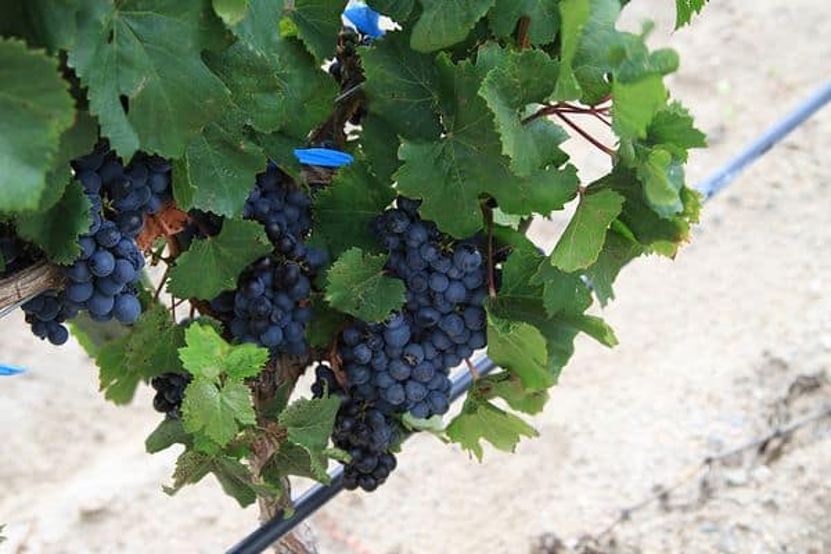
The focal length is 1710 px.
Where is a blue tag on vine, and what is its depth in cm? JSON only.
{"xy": [323, 157], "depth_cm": 108.9}
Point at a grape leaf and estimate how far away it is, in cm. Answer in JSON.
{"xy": [472, 162], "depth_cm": 101.9}
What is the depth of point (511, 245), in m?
1.098
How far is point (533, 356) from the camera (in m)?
1.071
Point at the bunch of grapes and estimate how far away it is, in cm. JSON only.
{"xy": [424, 317], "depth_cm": 109.1}
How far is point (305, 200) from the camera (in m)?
1.099
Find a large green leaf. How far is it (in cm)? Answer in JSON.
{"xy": [218, 259], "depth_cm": 105.4}
